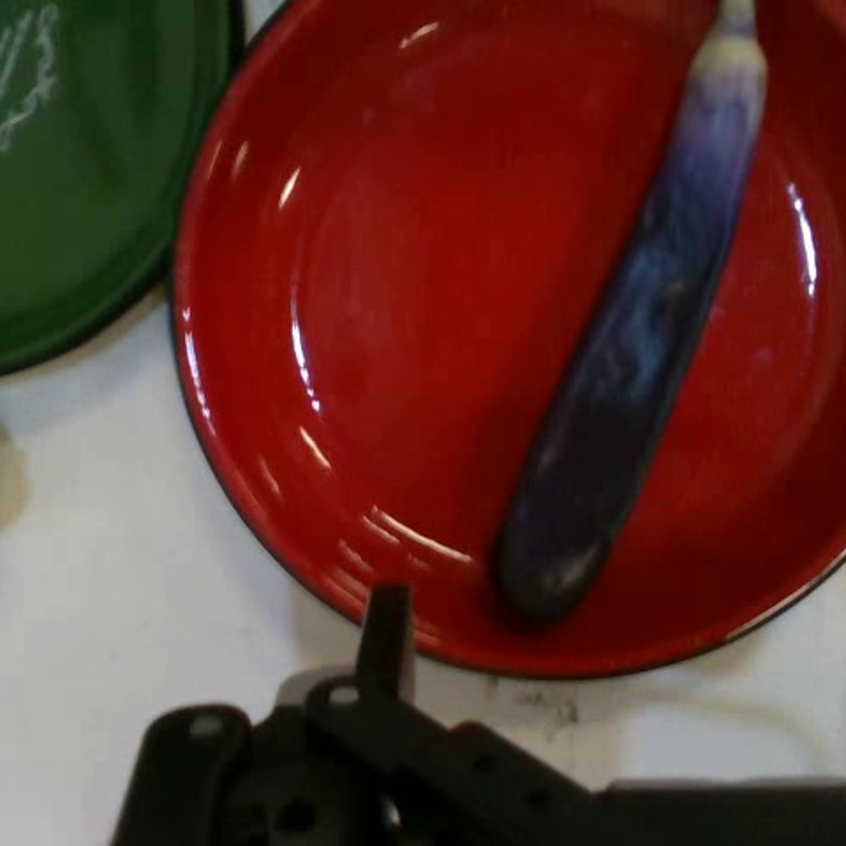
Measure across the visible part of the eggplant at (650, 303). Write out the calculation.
Real size ≈ 19.5 cm
Edges: (527, 618), (755, 37)
Size in pixels = √((755 − 527)² + (618 − 37)²) = 624 px
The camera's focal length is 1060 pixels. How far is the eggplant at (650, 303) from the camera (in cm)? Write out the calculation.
Depth = focal length × real size / size in pixels = 1060 × 19.5 / 624 = 33.1 cm
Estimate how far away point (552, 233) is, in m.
0.365
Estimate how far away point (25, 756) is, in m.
0.406
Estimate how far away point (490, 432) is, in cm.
37.1
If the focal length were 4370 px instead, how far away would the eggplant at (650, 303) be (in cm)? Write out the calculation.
Depth = focal length × real size / size in pixels = 4370 × 19.5 / 624 = 136.6 cm
